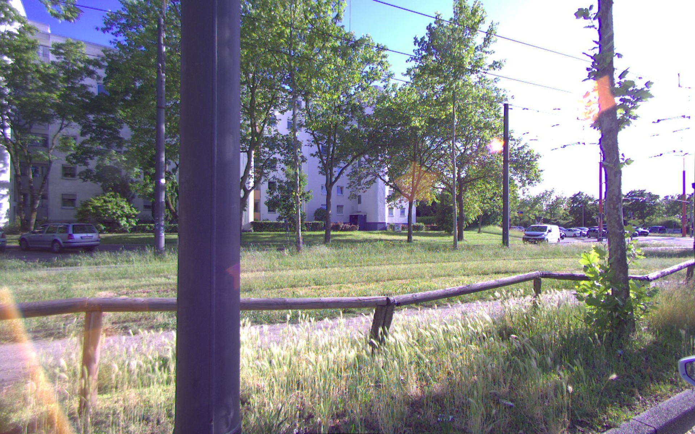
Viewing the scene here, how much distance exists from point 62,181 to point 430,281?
40042 millimetres

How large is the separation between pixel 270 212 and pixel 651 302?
44.3 meters

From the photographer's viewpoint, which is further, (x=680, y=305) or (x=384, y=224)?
(x=384, y=224)

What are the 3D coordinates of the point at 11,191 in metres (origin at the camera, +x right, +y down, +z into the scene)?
(-29.83, -2.39, 31.42)

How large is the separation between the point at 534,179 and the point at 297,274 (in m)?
31.6

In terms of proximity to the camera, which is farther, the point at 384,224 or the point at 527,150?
the point at 384,224

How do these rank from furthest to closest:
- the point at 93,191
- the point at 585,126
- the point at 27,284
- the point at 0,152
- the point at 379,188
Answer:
the point at 379,188 → the point at 93,191 → the point at 0,152 → the point at 27,284 → the point at 585,126

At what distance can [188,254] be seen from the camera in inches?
510

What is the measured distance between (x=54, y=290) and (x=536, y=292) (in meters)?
9.49

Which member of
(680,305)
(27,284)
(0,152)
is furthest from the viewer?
(0,152)

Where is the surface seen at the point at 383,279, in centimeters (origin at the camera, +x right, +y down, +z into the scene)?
(79, 135, 835)

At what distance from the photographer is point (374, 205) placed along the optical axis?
51.7 metres

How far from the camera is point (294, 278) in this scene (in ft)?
27.1

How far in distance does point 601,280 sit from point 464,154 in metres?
28.0

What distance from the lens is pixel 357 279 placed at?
862 centimetres

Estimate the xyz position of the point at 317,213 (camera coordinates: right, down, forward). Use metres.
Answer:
(-4.38, -0.80, 48.04)

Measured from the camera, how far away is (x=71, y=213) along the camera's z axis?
34.9 m

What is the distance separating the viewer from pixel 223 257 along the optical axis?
11.2m

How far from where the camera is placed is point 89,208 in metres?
31.6

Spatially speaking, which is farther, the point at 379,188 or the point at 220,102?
the point at 379,188

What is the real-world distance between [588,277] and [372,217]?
47234mm

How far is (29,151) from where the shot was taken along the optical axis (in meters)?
27.4

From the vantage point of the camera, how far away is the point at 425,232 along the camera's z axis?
4541cm
